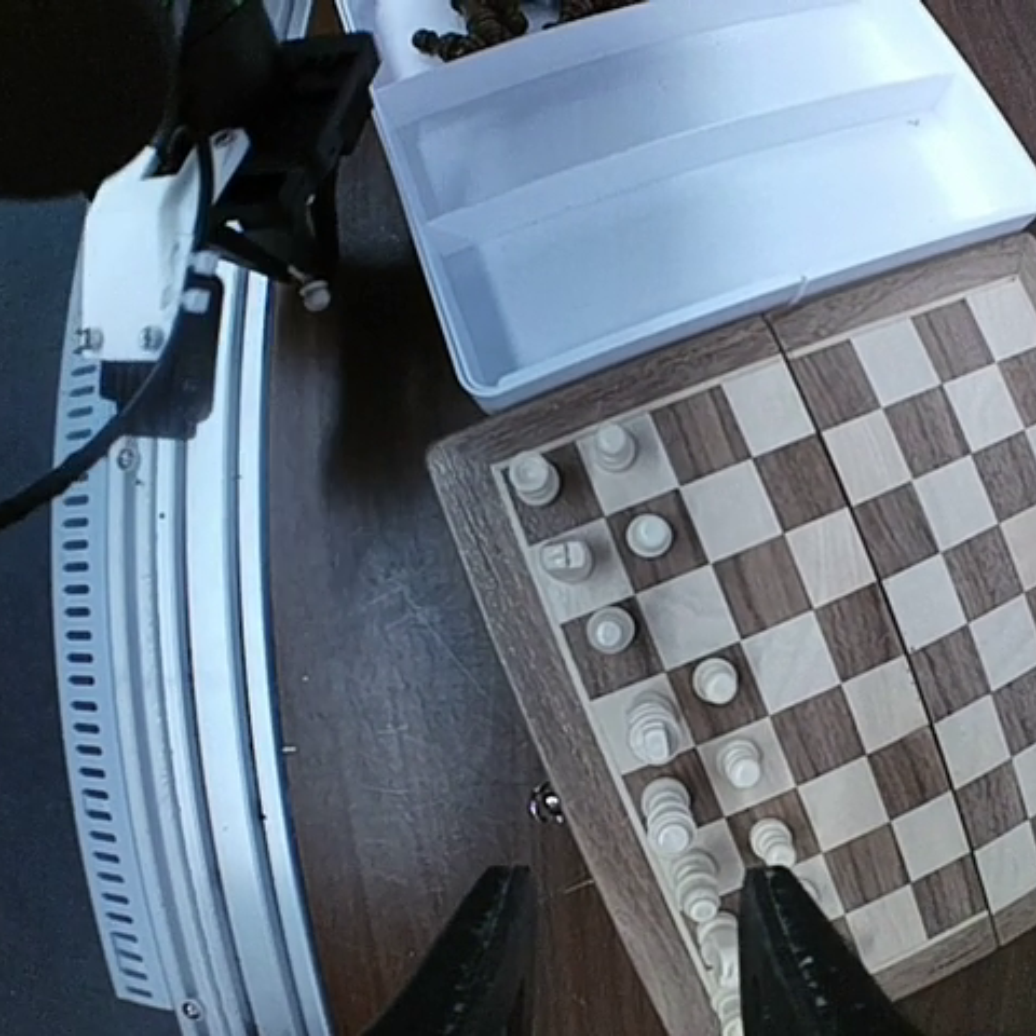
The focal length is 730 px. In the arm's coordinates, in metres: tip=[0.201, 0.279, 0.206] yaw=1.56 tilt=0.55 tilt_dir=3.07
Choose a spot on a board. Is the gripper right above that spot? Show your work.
Board: at (890, 475)
Going straight down, the gripper lands at: (622, 727)
Offset right in the image ≈ 0.105 m
Offset up in the image ≈ 0.091 m
Image right, in the arm's axes = (cos(yaw), sin(yaw)) = (cos(1.56), sin(1.56)) = (0.011, 1.000)
Image up, in the arm's axes = (-sin(yaw), cos(yaw)) = (-1.000, 0.011)
Move = offset right × image right + offset up × image up = 0.105 × (0.011, 1.000) + 0.091 × (-1.000, 0.011) = (-0.090, 0.106) m
Target = tip + move = (0.201, 0.279) + (-0.090, 0.106) = (0.111, 0.385) m
Distance to move = √((-0.090)² + 0.106²) = 0.139 m
Lined up (within 0.02 m)? 0.139 ≥ 0.02, so no
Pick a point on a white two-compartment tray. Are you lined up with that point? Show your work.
White two-compartment tray: at (637, 178)
Going straight down, the gripper lands at: (622, 727)
Offset right in the image ≈ 0.012 m
Offset up in the image ≈ 0.227 m
Image right, in the arm's axes = (cos(yaw), sin(yaw)) = (cos(1.56), sin(1.56)) = (0.011, 1.000)
Image up, in the arm's axes = (-sin(yaw), cos(yaw)) = (-1.000, 0.011)
Move = offset right × image right + offset up × image up = 0.012 × (0.011, 1.000) + 0.227 × (-1.000, 0.011) = (-0.227, 0.014) m
Target = tip + move = (0.201, 0.279) + (-0.227, 0.014) = (-0.026, 0.293) m
Distance to move = √((-0.227)² + 0.014²) = 0.227 m
Lined up (within 0.02 m)? 0.227 ≥ 0.02, so no
